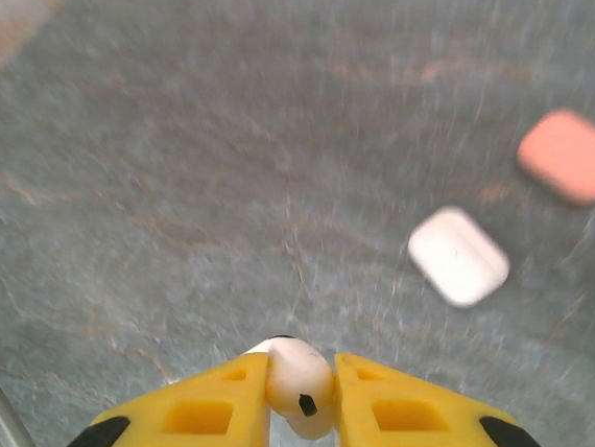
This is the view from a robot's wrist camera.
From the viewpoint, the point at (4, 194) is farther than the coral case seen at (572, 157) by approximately 167 millimetres.
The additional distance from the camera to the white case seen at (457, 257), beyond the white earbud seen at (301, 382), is 172 millimetres.
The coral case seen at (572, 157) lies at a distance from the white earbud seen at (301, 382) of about 255 millimetres.
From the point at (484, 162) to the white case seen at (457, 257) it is 80 millimetres.
